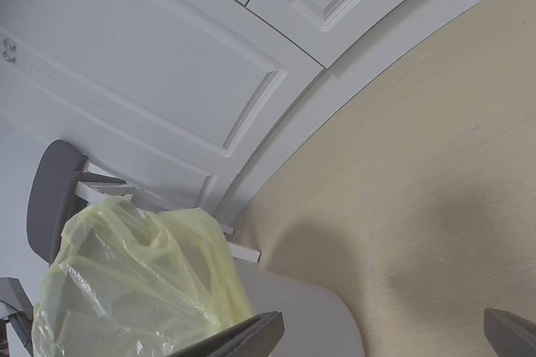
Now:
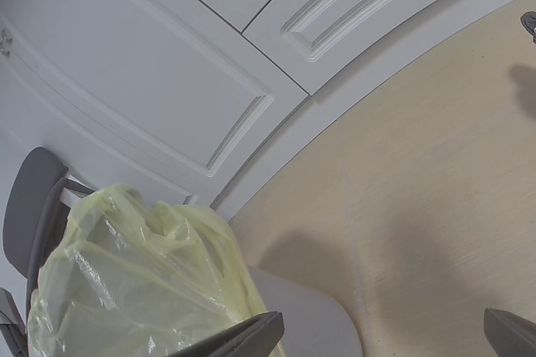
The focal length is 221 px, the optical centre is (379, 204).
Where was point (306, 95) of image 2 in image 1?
[322, 68]
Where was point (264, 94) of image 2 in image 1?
[276, 69]
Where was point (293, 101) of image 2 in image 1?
[308, 75]
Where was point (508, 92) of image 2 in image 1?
out of view
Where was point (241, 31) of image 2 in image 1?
[245, 3]
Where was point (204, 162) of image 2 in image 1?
[220, 143]
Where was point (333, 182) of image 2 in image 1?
[350, 165]
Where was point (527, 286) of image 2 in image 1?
out of view
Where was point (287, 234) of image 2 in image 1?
[302, 219]
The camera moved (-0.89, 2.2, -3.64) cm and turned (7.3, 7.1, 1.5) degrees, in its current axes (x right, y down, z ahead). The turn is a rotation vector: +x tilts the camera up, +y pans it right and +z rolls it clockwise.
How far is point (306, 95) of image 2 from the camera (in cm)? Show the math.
In image 1: (322, 68)
Lens distortion: too large to triangulate
Depth by eye: about 41.2 cm
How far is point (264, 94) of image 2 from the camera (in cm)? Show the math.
In image 1: (276, 69)
Lens distortion: too large to triangulate
Depth by eye: about 38.9 cm
